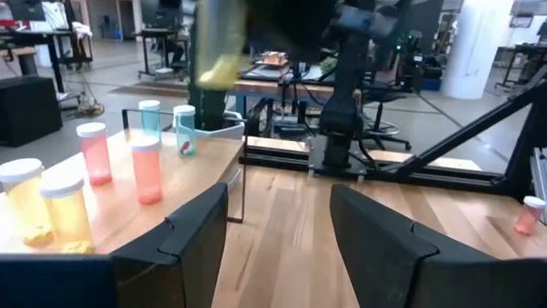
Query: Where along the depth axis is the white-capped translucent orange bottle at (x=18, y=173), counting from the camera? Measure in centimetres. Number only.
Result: 20.3
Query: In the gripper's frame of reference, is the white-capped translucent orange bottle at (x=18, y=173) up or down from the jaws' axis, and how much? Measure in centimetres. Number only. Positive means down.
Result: 3.1
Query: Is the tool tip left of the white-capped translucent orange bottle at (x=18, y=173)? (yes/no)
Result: no
